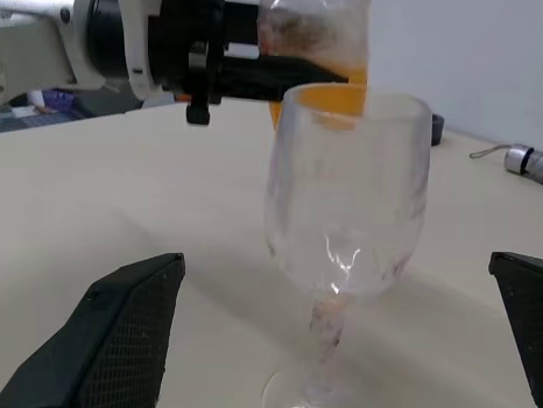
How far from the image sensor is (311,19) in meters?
0.245

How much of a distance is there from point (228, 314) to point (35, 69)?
19.7 centimetres

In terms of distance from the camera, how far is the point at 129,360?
0.072m

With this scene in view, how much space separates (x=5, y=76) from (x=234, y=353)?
0.695 feet

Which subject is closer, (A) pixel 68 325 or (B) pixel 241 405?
(A) pixel 68 325

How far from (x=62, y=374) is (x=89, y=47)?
0.252 m

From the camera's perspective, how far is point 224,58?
258 millimetres

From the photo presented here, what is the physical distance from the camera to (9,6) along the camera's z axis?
0.848 feet

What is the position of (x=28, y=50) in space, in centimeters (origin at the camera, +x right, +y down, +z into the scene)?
(-13.5, -8.5, 26.4)

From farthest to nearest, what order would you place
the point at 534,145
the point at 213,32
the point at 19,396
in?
the point at 534,145 → the point at 213,32 → the point at 19,396

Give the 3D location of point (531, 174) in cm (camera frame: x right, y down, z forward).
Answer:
(33.0, -3.8, 56.8)

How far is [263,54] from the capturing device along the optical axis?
25.8 cm

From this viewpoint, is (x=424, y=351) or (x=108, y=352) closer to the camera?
(x=108, y=352)

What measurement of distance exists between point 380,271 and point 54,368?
164 mm

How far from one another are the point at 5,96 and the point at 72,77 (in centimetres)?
3.8

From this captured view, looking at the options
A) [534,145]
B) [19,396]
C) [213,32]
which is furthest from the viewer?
[534,145]

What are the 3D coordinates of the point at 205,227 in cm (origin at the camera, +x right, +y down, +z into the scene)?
(-6.2, 2.3, 43.9)

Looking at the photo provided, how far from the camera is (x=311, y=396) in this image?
0.871 feet

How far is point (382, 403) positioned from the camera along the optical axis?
0.261m

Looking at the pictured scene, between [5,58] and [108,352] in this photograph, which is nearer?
[108,352]

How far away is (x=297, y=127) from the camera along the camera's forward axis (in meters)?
0.171

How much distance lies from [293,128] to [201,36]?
112mm

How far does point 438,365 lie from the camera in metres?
0.288
